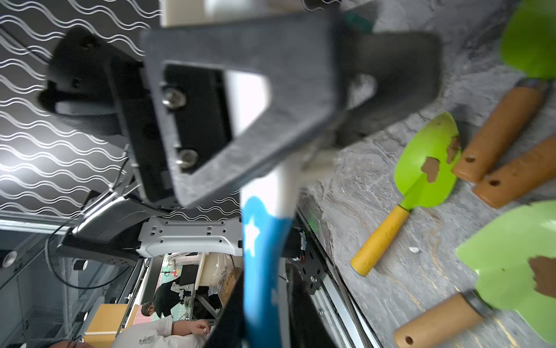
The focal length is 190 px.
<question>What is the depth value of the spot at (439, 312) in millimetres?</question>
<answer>182mm</answer>
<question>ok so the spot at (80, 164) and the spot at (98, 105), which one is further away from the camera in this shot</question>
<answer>the spot at (80, 164)</answer>
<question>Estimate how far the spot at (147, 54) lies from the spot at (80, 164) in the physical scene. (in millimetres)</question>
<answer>687mm</answer>
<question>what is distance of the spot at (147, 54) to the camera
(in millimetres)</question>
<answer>68mm</answer>
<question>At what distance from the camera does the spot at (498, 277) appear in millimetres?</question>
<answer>164mm</answer>
